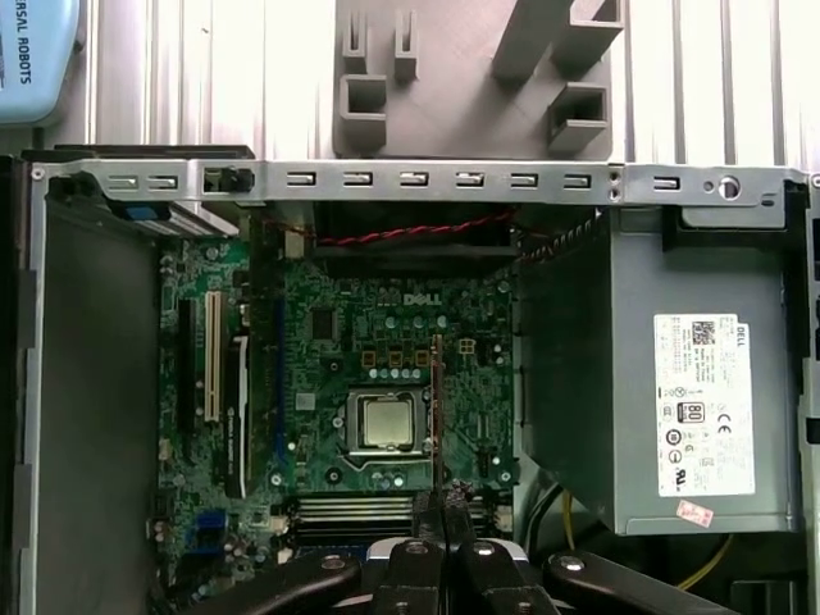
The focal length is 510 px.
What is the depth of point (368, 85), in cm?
33.5
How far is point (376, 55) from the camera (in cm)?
37.0
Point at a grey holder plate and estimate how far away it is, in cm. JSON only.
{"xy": [428, 86], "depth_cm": 37.1}
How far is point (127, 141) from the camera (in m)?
0.367
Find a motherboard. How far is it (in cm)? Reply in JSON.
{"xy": [297, 442], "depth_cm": 34.7}
